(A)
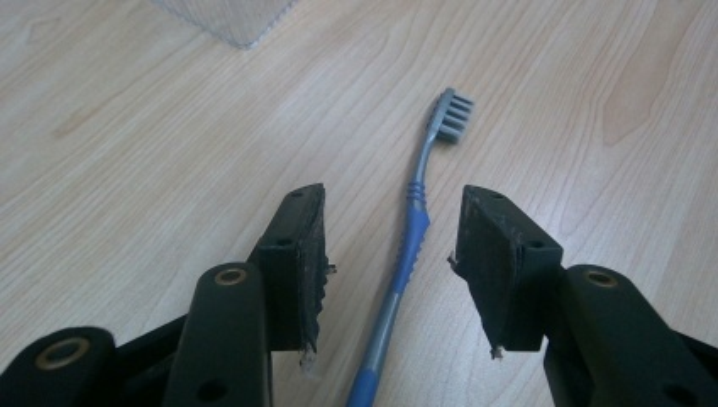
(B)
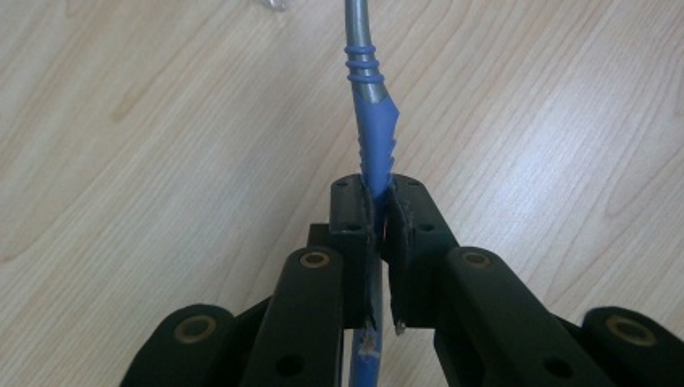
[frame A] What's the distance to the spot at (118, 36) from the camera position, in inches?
7.8 inches.
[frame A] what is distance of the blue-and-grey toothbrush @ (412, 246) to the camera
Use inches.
6.2 inches.
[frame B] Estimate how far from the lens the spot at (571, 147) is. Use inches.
6.5 inches.
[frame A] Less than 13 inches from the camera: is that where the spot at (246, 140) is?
Yes.
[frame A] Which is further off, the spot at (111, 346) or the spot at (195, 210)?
The spot at (195, 210).
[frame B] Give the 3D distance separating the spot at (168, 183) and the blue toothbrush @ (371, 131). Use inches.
5.0 inches.
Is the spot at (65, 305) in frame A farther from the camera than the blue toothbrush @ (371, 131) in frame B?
Yes.
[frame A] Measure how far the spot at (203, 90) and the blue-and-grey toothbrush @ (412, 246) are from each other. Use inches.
5.2 inches.
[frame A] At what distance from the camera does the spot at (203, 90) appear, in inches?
7.4 inches.
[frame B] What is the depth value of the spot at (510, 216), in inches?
6.4 inches.
